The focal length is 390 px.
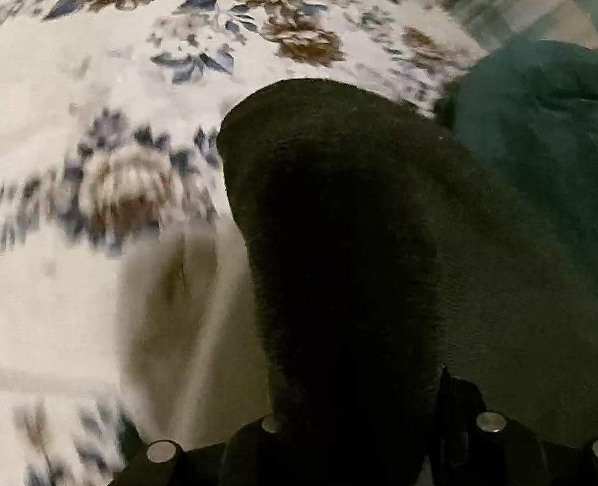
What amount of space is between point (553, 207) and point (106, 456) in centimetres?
63.7

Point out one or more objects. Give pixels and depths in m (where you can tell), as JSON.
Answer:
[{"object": "small black knit garment", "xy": [408, 261]}, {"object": "teal fleece garment", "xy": [595, 172], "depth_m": 0.477}, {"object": "floral bedspread", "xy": [63, 72]}]

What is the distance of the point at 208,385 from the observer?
32.1 centimetres

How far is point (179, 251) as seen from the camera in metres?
0.37

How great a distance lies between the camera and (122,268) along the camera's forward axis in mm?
333

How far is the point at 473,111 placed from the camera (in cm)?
51.8

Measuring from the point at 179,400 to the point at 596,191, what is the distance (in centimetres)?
65.4

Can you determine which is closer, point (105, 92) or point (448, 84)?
point (105, 92)

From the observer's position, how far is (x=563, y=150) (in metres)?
0.47

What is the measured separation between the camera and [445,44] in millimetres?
805

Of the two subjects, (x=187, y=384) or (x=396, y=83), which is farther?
(x=396, y=83)

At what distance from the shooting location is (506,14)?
0.93 metres

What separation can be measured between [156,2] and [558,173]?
66.7cm

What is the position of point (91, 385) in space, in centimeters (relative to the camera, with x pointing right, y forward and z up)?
(-18.7, 28.0, -11.8)

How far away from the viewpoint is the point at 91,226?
33.1 cm

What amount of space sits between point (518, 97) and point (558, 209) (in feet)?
0.62

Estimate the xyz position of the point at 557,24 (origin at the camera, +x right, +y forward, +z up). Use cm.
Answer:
(78.9, 87.5, 73.1)

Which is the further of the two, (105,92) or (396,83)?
(396,83)
